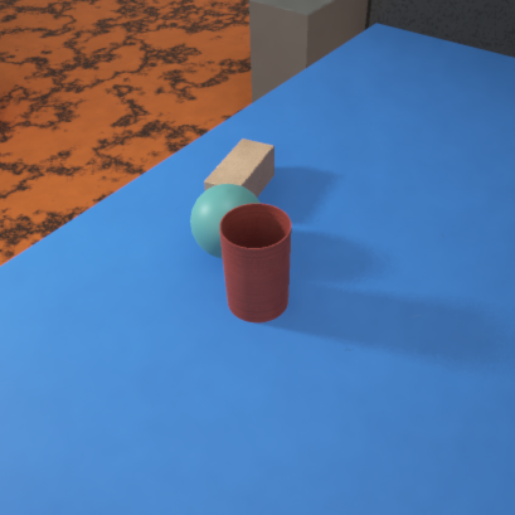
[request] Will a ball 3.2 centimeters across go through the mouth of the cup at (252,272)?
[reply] Yes.
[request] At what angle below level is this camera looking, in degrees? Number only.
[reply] 42
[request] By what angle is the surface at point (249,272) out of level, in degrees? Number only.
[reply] 89
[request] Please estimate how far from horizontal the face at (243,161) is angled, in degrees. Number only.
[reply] 0
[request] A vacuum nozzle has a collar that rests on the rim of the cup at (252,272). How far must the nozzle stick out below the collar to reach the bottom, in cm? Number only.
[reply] 7.9
